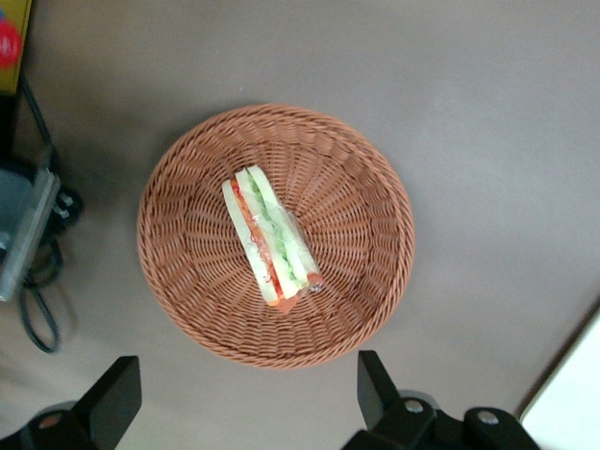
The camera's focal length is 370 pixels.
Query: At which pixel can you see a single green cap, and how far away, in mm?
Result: The camera can't see the single green cap from here.
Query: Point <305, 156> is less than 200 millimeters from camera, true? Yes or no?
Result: No
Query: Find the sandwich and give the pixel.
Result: <272, 238>
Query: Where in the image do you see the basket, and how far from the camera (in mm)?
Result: <363, 186>, 405 millimeters
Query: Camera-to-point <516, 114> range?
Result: Maybe 400 millimeters.
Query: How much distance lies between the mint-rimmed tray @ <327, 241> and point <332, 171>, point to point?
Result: I don't see the mint-rimmed tray anywhere in the frame.
